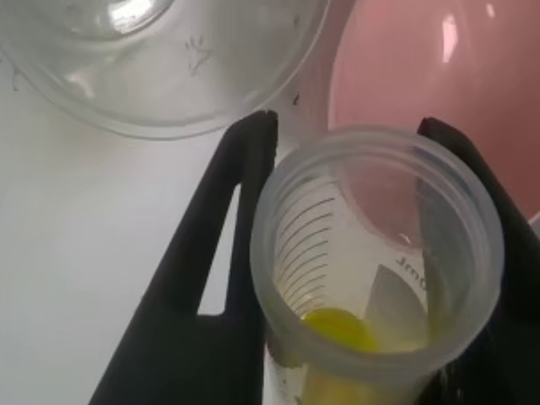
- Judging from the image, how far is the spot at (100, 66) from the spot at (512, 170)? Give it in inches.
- around 7.6 in
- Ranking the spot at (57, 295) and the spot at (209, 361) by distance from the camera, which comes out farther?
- the spot at (57, 295)
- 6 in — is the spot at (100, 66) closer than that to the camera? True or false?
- false
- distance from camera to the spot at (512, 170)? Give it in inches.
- around 10.7 in
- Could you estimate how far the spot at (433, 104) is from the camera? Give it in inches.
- around 11.3 in
